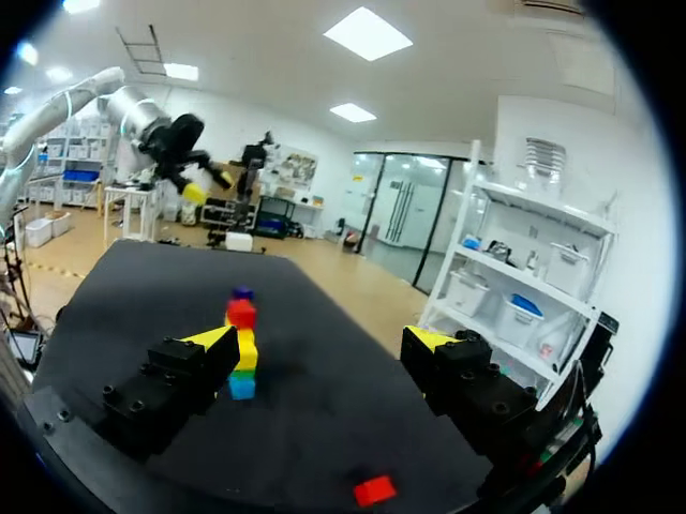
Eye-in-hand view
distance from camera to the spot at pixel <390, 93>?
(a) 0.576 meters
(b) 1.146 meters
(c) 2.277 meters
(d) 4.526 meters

c

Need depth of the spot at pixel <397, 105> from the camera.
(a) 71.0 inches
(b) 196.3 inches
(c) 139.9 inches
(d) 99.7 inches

d

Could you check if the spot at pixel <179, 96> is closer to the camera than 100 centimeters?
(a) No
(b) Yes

a

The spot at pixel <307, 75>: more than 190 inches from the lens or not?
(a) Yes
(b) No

b

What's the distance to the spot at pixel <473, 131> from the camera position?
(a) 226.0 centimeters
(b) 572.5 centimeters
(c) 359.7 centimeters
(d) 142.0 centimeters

a

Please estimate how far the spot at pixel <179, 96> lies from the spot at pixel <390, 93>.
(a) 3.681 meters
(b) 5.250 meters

a

